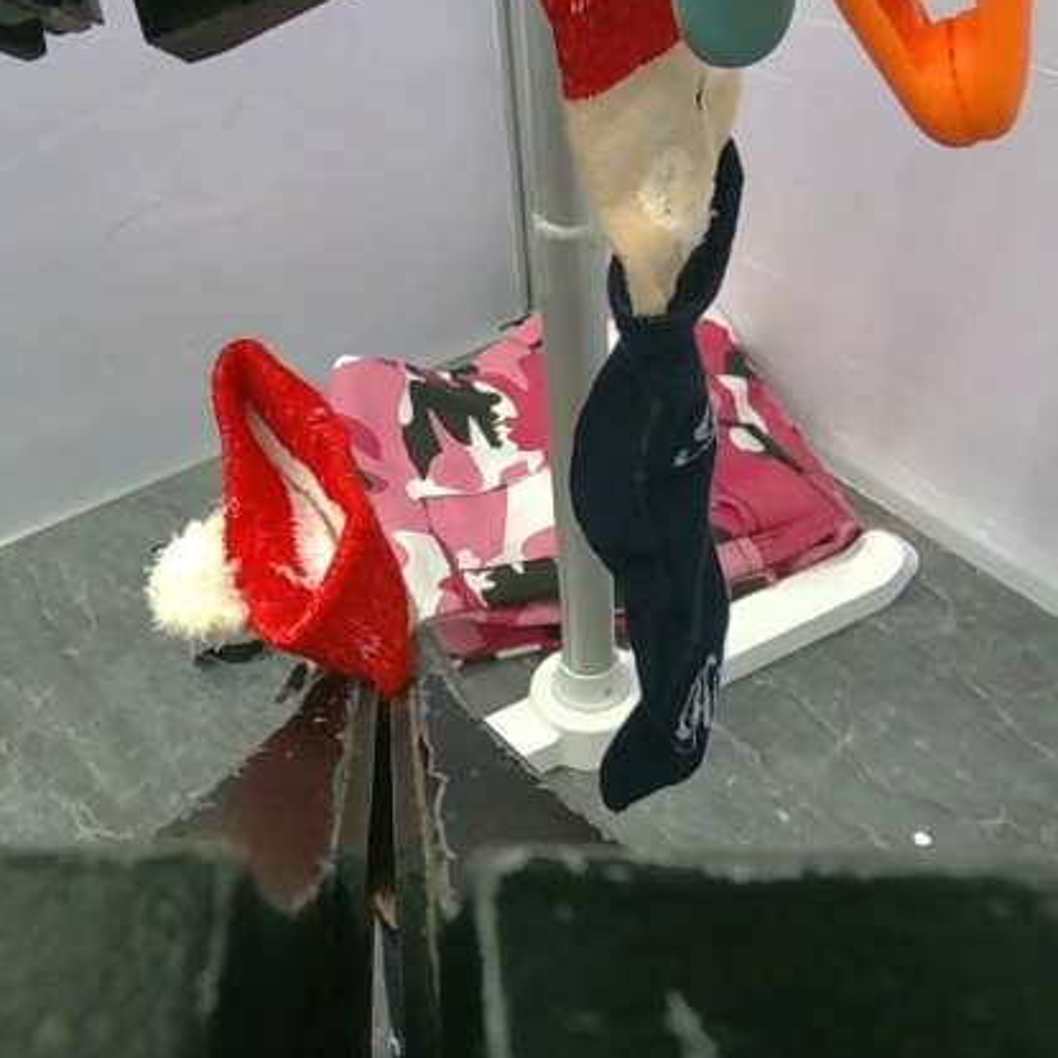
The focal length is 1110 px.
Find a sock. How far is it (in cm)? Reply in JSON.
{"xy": [648, 429], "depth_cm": 22.9}
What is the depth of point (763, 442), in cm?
63.4
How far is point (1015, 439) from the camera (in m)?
0.56
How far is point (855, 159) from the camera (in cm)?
58.4
